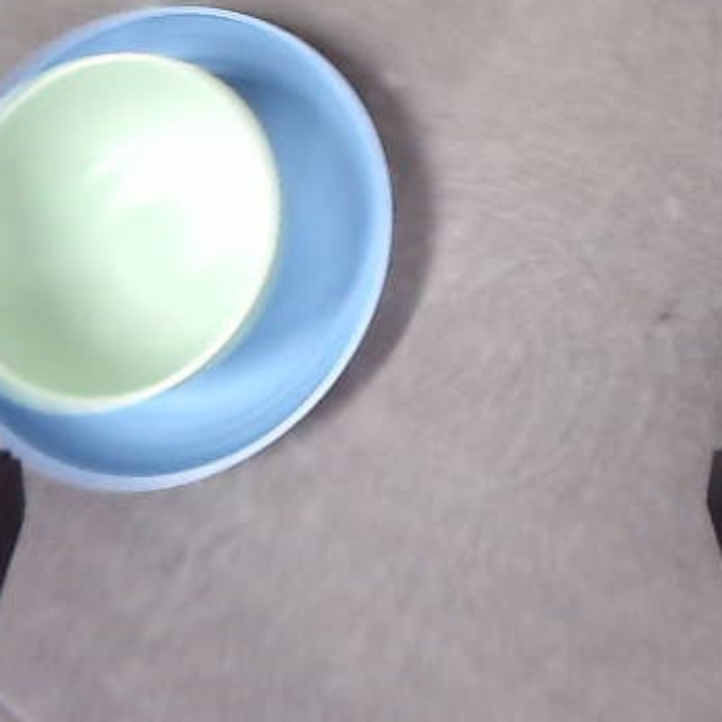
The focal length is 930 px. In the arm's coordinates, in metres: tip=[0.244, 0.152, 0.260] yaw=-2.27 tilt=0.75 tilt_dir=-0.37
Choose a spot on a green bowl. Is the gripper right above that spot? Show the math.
Green bowl: at (106, 241)
Where the gripper would land: (552, 541)
Offset right in the image ≈ -0.174 m
Offset up in the image ≈ 0.119 m
Image right, in the arm's axes = (cos(yaw), sin(yaw)) = (cos(-2.27), sin(-2.27)) = (-0.644, -0.765)
Image up, in the arm's axes = (-sin(yaw), cos(yaw)) = (0.765, -0.644)
Move = offset right × image right + offset up × image up = -0.174 × (-0.644, -0.765) + 0.119 × (0.765, -0.644) = (0.203, 0.056) m
Goal = tip + move = (0.244, 0.152) + (0.203, 0.056) = (0.447, 0.208) m
Distance to move = √(0.203² + 0.056²) = 0.211 m
Lined up (within 0.02 m)? 0.211 ≥ 0.02, so no
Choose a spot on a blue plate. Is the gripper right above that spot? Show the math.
Blue plate: at (198, 428)
Where the gripper would land: (552, 541)
Offset right in the image ≈ -0.133 m
Offset up in the image ≈ 0.041 m
Image right, in the arm's axes = (cos(yaw), sin(yaw)) = (cos(-2.27), sin(-2.27)) = (-0.644, -0.765)
Image up, in the arm's axes = (-sin(yaw), cos(yaw)) = (0.765, -0.644)
Move = offset right × image right + offset up × image up = -0.133 × (-0.644, -0.765) + 0.041 × (0.765, -0.644) = (0.117, 0.075) m
Goal = tip + move = (0.244, 0.152) + (0.117, 0.075) = (0.361, 0.227) m
Distance to move = √(0.117² + 0.075²) = 0.139 m
Lined up (within 0.02 m)? 0.139 ≥ 0.02, so no
